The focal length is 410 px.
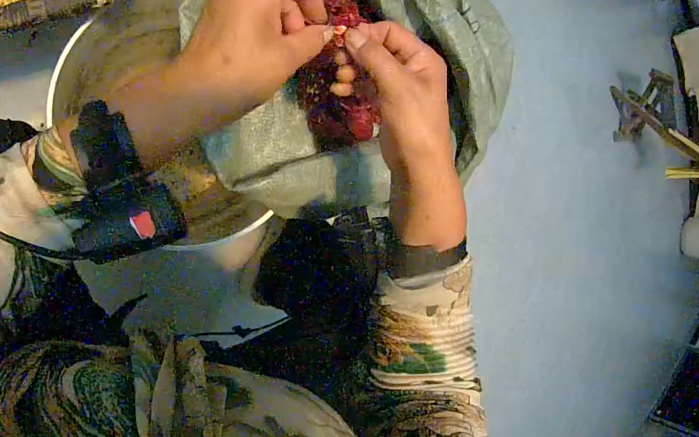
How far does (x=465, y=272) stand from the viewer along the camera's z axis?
0.326 meters

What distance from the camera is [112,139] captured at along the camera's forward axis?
0.692ft

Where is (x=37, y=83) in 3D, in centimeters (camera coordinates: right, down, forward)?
(-30.6, -13.5, 30.7)

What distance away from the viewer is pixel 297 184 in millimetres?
404

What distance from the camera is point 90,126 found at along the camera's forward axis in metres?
0.205

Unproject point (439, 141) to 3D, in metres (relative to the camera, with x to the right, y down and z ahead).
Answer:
(0.067, -0.055, 0.294)

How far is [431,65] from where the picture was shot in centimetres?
28.6

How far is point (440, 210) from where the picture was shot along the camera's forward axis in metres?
0.309

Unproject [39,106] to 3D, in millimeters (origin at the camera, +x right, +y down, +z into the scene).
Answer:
(-302, -111, 312)

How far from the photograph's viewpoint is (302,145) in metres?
0.451

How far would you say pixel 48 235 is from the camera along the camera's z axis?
7.74 inches

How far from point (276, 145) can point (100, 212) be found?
9.71 inches

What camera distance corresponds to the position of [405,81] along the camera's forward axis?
0.280m
